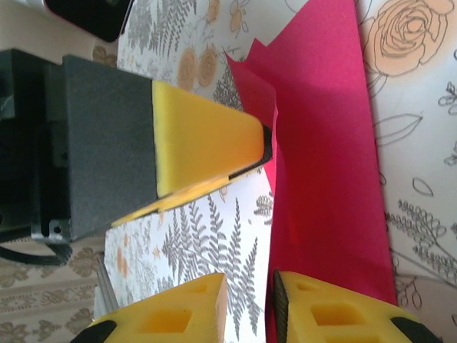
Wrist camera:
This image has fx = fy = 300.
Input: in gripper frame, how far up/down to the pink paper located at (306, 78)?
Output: up by 0.054 m
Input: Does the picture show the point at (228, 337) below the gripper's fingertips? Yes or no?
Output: yes
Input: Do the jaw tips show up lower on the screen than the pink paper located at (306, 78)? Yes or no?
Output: yes
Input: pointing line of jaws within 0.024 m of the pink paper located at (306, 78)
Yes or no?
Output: no
